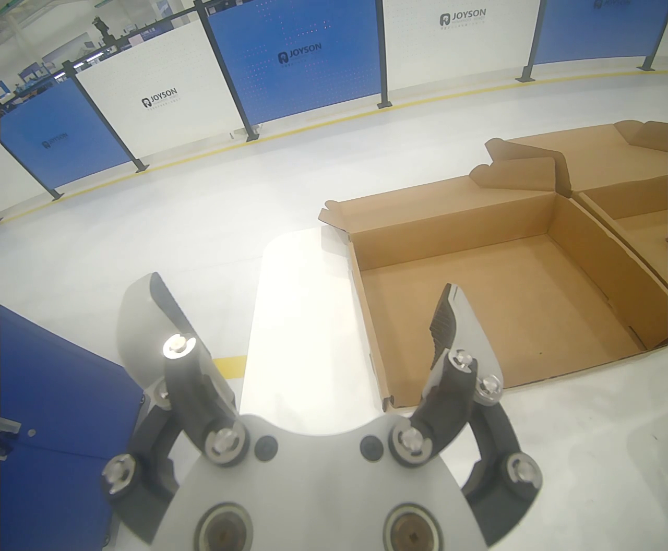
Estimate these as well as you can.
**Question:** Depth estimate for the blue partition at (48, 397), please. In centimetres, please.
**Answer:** Close to 61.0 centimetres.

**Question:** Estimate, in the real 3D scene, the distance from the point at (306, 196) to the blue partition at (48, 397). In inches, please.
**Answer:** It's about 60.8 inches.

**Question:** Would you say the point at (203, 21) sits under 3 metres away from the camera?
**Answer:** Yes.

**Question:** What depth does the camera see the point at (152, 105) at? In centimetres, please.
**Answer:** That's 234.3 centimetres.

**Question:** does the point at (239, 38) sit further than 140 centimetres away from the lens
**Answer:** Yes.

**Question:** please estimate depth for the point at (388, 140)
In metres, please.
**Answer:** The point at (388, 140) sits about 1.967 metres away.

